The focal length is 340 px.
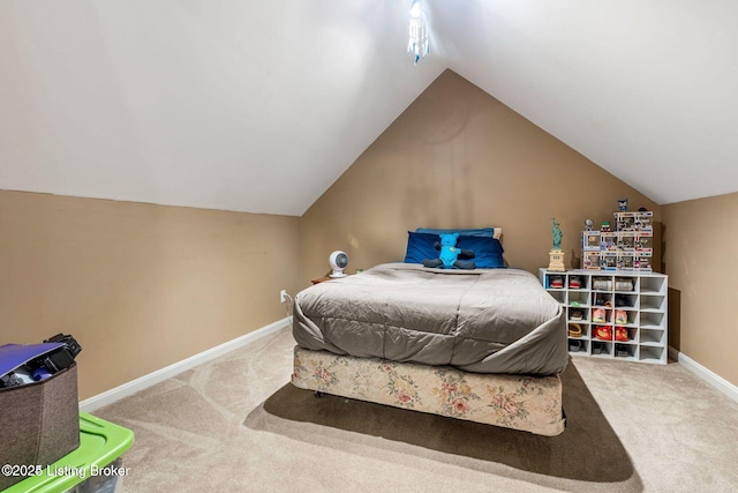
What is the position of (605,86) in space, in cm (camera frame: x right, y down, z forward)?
(146, -98, 208)

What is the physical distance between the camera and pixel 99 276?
2070 millimetres

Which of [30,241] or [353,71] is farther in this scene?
[353,71]

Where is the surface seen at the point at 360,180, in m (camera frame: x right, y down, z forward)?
(-0.10, -0.80, 4.11)

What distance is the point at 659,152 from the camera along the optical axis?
2314mm

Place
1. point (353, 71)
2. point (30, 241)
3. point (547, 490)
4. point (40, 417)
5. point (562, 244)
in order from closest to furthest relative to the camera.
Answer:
1. point (40, 417)
2. point (547, 490)
3. point (30, 241)
4. point (353, 71)
5. point (562, 244)

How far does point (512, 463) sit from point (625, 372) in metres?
1.63

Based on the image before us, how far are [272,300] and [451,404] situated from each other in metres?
2.44

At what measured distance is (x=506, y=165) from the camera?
362cm

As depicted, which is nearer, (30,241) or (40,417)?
(40,417)

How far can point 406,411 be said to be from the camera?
2.05 metres

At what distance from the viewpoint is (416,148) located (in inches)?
155

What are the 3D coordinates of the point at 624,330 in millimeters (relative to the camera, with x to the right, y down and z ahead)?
(2159, 712, 2867)

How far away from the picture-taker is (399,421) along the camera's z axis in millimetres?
1926

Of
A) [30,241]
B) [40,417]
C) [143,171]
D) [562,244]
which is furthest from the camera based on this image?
[562,244]

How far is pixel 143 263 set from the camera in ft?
7.67

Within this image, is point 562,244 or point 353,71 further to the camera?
point 562,244

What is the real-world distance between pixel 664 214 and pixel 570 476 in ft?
9.18

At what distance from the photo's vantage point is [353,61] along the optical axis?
272 cm

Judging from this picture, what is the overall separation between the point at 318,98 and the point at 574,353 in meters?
3.08

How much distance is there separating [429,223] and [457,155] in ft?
2.66

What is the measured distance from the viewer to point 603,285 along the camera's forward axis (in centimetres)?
293

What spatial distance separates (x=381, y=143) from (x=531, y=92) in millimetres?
1692
